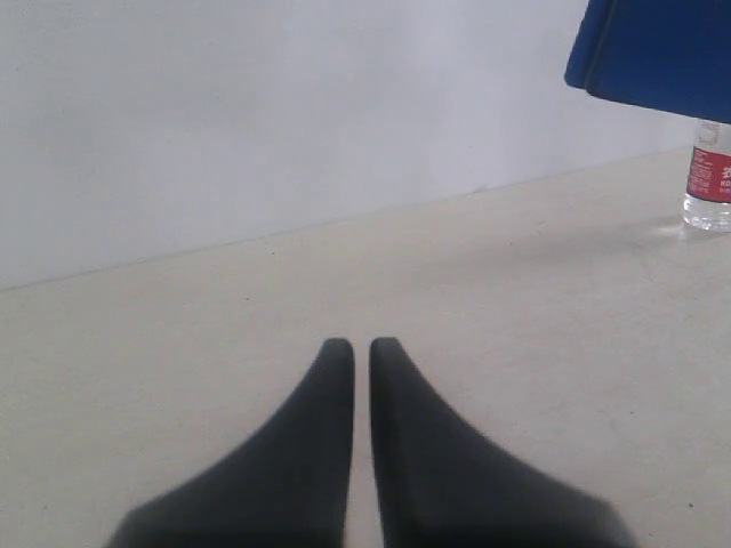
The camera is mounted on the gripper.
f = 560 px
### Tell me the depth offset from the surface at 302,372 to the surface at 476,27. (Unit: inches)
6.7 in

### Q: distance between the surface at 177,56 and the surface at 302,372? (Unit: inches)
12.7 in

### Of the surface at 177,56 and the surface at 257,399, which has the smaller depth?
the surface at 257,399

